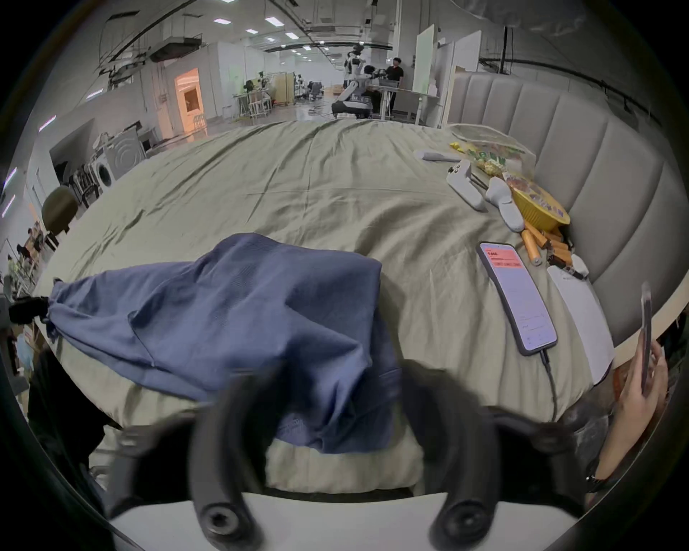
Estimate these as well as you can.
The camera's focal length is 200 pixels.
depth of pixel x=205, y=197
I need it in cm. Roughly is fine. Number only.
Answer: 30
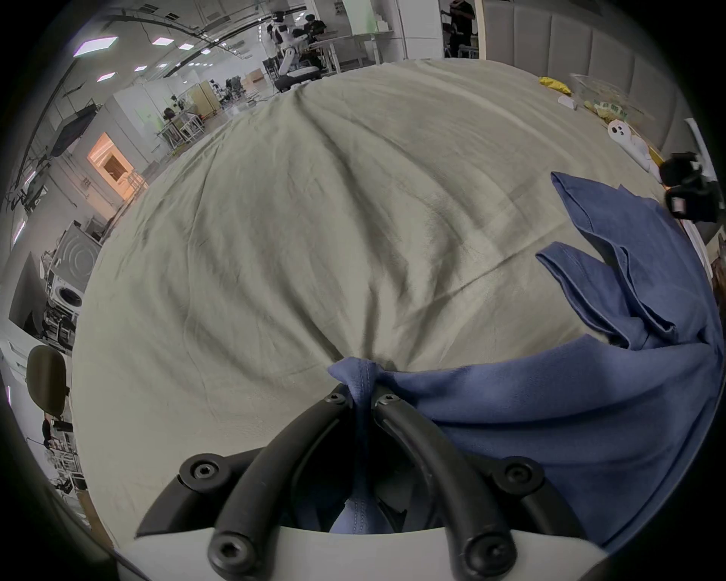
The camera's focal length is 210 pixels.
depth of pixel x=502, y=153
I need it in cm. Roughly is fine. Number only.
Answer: 14
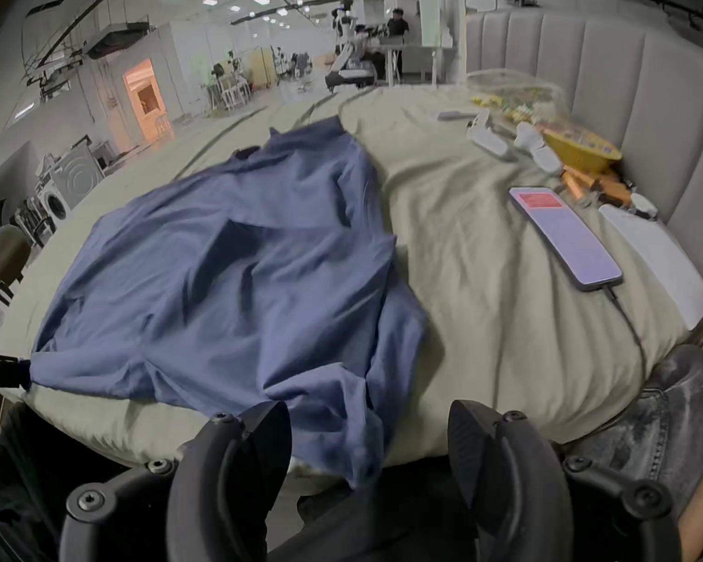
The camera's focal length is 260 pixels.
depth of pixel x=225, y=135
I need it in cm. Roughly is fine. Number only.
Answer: 62
